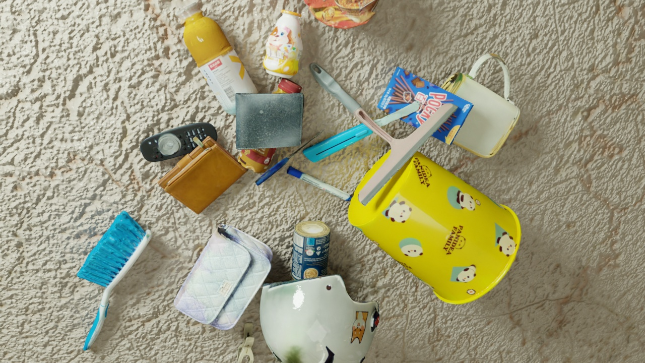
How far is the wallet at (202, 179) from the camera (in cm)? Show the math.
Endpoints: (176, 199), (226, 150)
True size ≈ 12.9 cm
Apparent size = sqrt((226 - 176)^2 + (199 - 150)^2) = 70 px
Focal length ≈ 460 px
Distance = focal length * true size / apparent size = 460 * 12.9 / 70 = 84.8 cm
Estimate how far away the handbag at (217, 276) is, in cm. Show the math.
Endpoints: (250, 235), (200, 322)
True size ≈ 20.1 cm
Apparent size = sqrt((250 - 200)^2 + (322 - 235)^2) = 100 px
Distance = focal length * true size / apparent size = 460 * 20.1 / 100 = 92.5 cm
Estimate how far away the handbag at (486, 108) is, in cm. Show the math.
Endpoints: (471, 66), (496, 153)
True size ≈ 17.7 cm
Apparent size = sqrt((496 - 471)^2 + (153 - 66)^2) = 91 px
Distance = focal length * true size / apparent size = 460 * 17.7 / 91 = 89.5 cm
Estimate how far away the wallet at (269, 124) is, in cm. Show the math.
Endpoints: (236, 121), (302, 121)
True size ≈ 11.5 cm
Apparent size = 302 - 236 = 66 px
Distance = focal length * true size / apparent size = 460 * 11.5 / 66 = 80.2 cm
